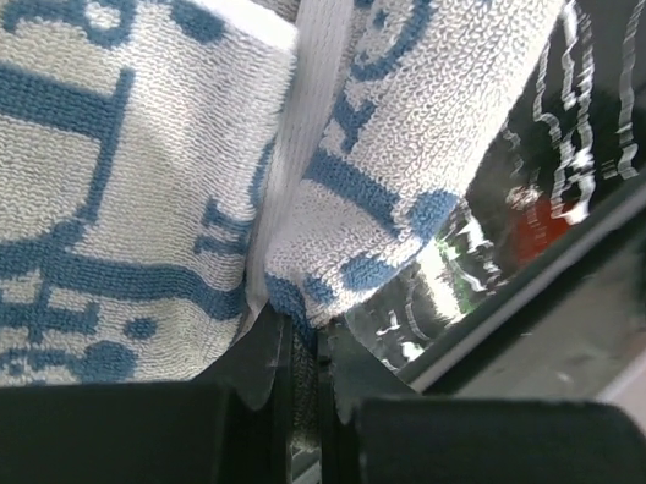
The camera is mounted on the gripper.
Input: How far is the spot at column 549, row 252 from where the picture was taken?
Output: 23 cm
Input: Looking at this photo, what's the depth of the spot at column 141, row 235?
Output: 12 cm
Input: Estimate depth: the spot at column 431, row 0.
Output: 9 cm
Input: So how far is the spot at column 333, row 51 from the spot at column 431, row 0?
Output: 3 cm
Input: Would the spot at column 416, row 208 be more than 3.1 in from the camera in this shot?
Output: yes
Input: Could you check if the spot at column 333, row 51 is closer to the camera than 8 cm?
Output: no
